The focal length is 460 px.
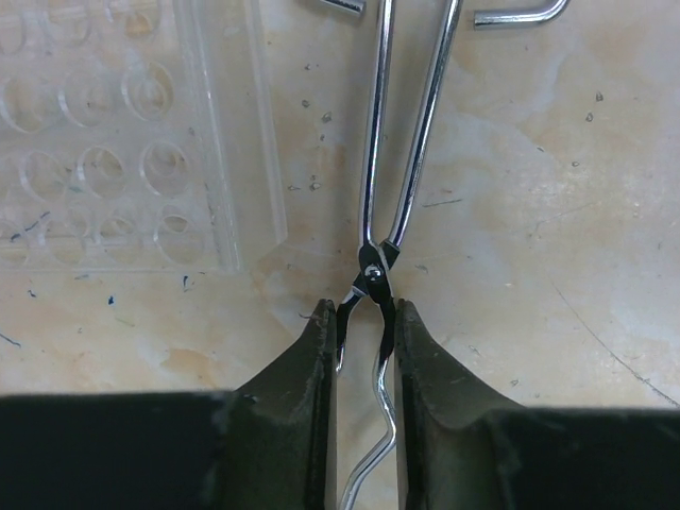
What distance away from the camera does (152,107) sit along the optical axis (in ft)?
0.493

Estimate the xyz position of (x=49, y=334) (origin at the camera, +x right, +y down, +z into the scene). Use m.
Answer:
(-0.118, 0.032, 0.193)

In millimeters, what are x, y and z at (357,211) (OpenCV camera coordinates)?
(6, -13, 144)

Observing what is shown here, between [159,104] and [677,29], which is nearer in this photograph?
[677,29]

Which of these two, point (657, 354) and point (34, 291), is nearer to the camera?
point (657, 354)

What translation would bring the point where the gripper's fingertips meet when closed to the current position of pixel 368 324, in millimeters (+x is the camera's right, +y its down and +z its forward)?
(0, 4, 7)

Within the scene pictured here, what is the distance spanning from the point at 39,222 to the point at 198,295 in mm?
66

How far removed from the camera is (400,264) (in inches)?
5.76

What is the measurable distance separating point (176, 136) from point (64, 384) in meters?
0.122

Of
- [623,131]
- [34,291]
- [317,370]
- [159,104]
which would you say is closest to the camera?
[317,370]

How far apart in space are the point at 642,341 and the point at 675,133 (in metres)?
0.062

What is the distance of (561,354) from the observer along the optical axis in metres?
0.143

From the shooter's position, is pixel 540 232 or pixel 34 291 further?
pixel 34 291

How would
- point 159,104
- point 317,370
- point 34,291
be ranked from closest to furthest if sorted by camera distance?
point 317,370 → point 159,104 → point 34,291

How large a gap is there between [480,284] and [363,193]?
4.6 centimetres

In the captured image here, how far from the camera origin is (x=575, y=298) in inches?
5.36

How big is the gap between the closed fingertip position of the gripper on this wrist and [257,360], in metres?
0.050

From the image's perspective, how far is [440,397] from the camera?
7.7 cm

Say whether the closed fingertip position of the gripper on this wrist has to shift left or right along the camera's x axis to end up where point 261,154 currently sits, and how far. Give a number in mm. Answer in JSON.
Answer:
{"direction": "left", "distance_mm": 34}

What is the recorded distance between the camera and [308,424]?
0.257 ft

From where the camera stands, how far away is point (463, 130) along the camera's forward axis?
0.129 m

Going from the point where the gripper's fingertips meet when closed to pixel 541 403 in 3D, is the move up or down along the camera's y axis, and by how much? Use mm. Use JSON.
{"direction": "down", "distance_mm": 31}

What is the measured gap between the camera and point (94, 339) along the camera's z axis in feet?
0.616

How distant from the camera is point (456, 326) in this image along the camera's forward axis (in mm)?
149

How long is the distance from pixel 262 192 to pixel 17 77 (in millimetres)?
92

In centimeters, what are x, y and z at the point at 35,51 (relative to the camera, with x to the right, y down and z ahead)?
(-9.8, -6.6, 15.4)

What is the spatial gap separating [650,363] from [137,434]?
153mm
